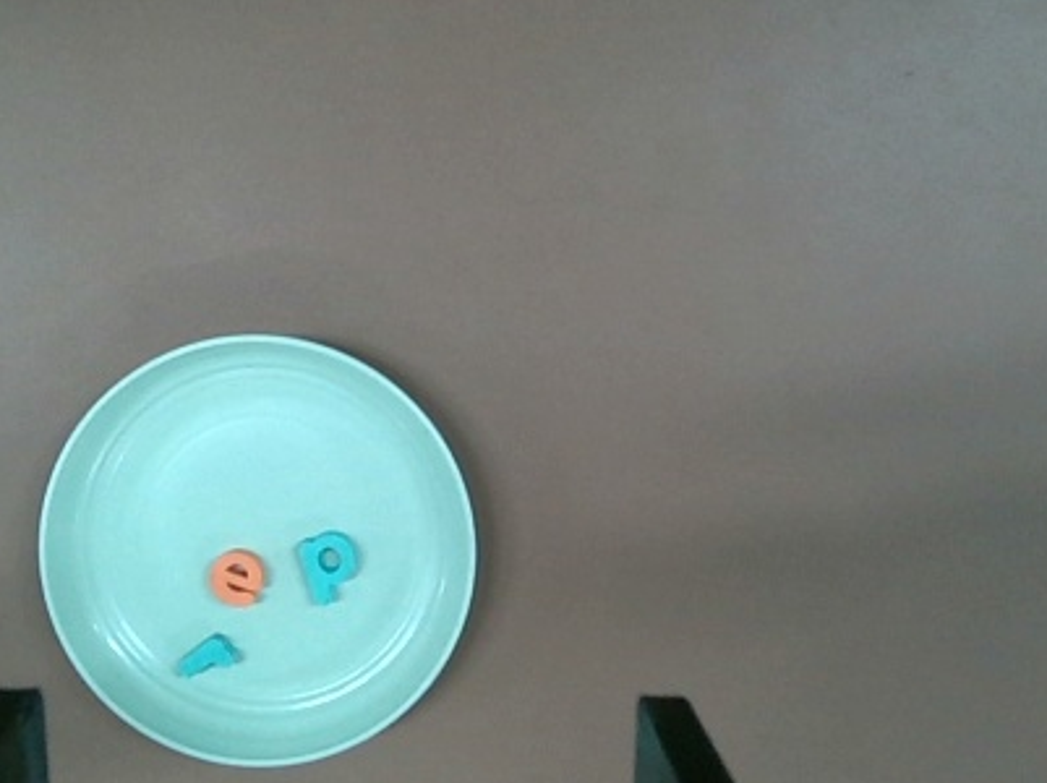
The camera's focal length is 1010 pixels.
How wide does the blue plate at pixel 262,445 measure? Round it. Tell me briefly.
The real-world width of the blue plate at pixel 262,445 is close to 20 cm.
